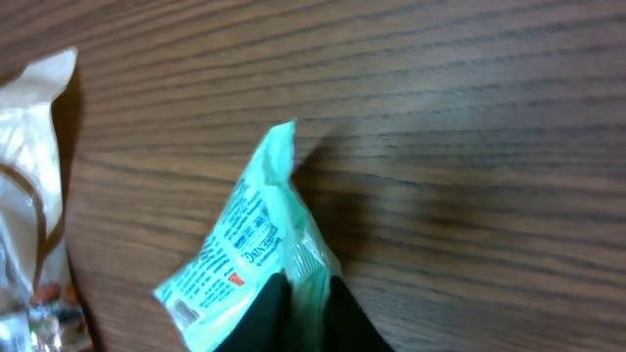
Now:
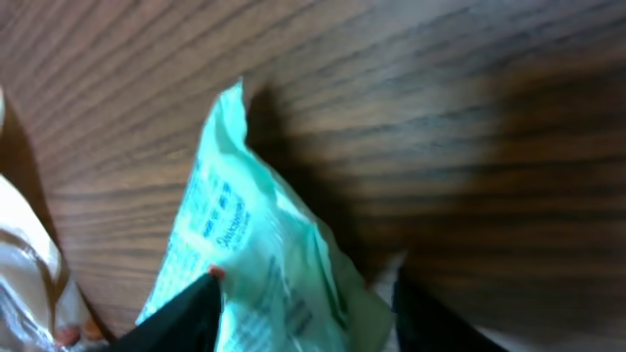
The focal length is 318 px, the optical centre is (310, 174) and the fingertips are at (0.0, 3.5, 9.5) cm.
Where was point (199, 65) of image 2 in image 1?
[288, 101]
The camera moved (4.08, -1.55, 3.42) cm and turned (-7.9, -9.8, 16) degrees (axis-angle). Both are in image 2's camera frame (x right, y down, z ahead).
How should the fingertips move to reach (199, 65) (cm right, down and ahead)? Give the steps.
Match in image 1: (288, 101)
Lens distortion: small
Corrected for the turn = (288, 101) rotated by (7.9, 9.8, -16) degrees = (316, 55)
Parallax in x = 316 - 199 = 117 px
Pixels from centre = 316 - 310 = 6 px
Depth = (focal length * move right - pixels from centre * move ahead) / parallax = (318 * 4.08 - 6 * 3.42) / 117 = (1297.44 - 20.52) / 117 = 1276.92 / 117 = 10.9 cm
Right of the camera = (x - centre x) * depth / focal length = (199 - 310) * 10.9 / 318 = -3.8 cm
Down from the camera = (y - centre y) * depth / focal length = (65 - 174) * 10.9 / 318 = -3.7 cm
Offset = (right, down, depth) - fingertips = (-3.8, -3.7, 10.9) - (0.0, 3.5, 9.5) = (-3.8, -7.2, 1.4) cm
Between the fingers? no
